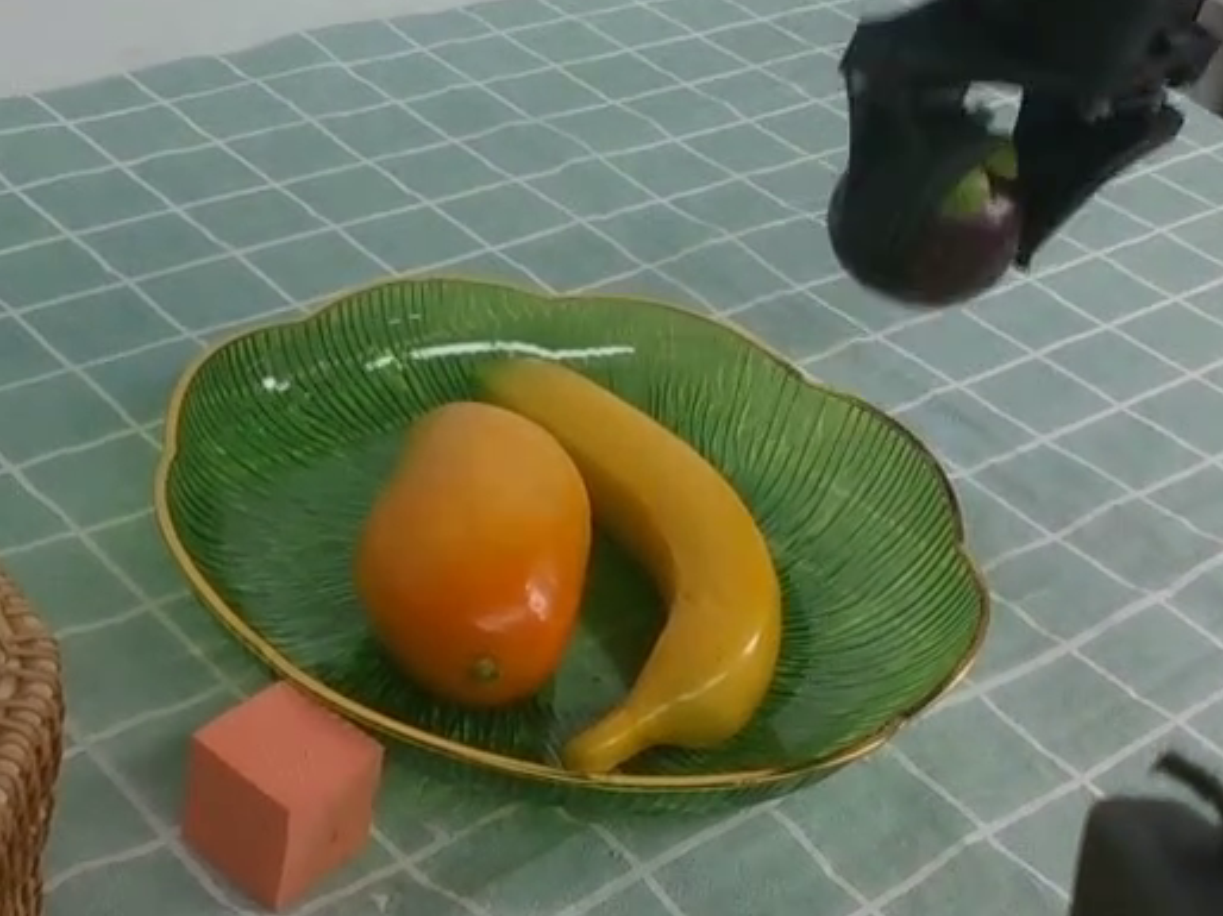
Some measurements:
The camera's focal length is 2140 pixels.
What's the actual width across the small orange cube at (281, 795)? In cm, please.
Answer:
5 centimetres.
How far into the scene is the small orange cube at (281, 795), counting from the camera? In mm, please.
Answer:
538 millimetres.
